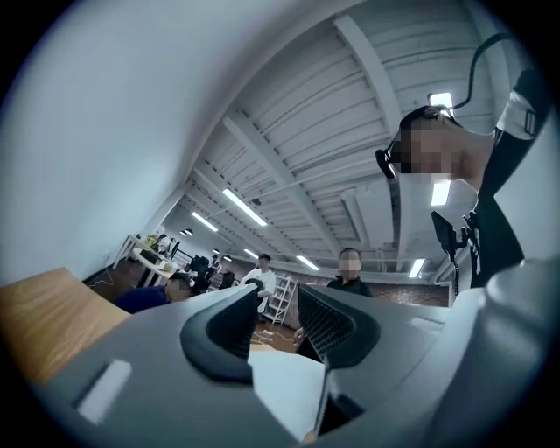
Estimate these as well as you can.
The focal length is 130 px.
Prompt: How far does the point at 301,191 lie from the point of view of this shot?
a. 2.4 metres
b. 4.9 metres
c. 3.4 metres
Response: a

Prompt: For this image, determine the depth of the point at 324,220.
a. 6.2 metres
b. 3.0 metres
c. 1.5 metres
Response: b

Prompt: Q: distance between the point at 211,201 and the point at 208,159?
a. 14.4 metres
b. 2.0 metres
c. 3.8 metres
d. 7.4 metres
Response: b

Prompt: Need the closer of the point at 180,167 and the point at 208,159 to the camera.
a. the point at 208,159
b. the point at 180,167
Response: b

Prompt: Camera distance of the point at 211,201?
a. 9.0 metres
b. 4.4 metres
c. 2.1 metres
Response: b

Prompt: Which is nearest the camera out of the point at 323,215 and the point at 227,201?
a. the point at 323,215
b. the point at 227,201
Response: a

